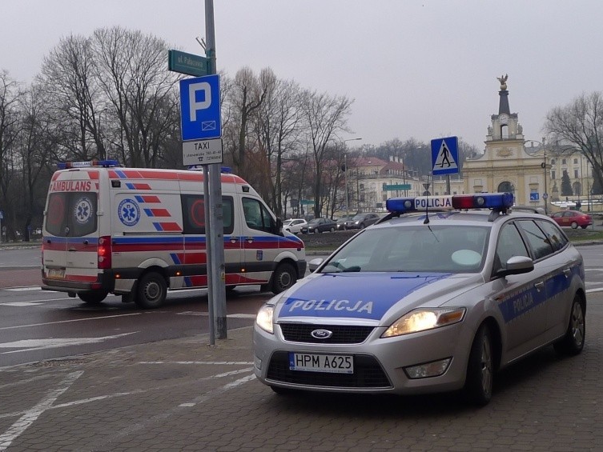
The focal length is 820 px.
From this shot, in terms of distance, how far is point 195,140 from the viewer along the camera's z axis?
997 centimetres

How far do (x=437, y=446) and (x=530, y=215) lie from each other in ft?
12.5

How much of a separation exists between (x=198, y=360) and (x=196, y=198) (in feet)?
24.9

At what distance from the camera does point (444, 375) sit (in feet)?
19.6

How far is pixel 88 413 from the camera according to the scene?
6.85 m

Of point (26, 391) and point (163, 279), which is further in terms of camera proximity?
point (163, 279)

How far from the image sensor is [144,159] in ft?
196

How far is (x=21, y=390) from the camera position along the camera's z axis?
793cm

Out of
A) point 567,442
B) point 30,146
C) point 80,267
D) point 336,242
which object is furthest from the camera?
point 30,146

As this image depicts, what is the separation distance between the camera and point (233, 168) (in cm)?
5702

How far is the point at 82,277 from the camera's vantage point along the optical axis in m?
15.0

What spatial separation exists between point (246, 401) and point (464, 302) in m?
2.09

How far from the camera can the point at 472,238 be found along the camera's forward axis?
732cm

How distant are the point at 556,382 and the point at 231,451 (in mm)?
3262

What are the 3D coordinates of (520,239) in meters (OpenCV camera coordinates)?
(2.09, 0.13, 7.84)

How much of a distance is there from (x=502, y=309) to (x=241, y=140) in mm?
50075

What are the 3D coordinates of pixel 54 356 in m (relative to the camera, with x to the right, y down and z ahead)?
(-3.07, 1.62, 10.18)

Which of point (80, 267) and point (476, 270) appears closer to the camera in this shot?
point (476, 270)

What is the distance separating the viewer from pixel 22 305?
16.9 meters

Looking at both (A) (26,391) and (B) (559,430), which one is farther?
(A) (26,391)

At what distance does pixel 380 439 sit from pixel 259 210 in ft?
40.2

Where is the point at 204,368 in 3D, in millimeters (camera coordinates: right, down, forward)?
(-1028, 1512, 8717)

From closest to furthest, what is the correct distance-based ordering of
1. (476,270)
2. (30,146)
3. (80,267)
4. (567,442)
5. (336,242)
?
(567,442)
(476,270)
(80,267)
(336,242)
(30,146)
